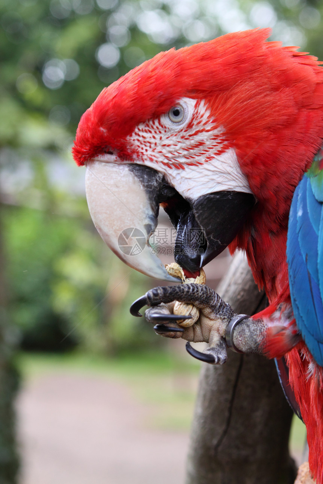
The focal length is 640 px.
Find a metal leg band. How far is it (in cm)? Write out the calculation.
Location: (231, 331)
Opposite edges: (230, 348), (237, 314)
Size in pixels = sqrt((237 - 230)^2 + (348 - 314)^2) = 35 px
Actual size ≈ 2.1 cm
Depth = focal length * actual size / size in pixels = 640 * 2.1 / 35 = 38.4 cm
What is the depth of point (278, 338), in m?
0.378
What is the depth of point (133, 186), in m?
0.393
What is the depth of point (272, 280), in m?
0.420
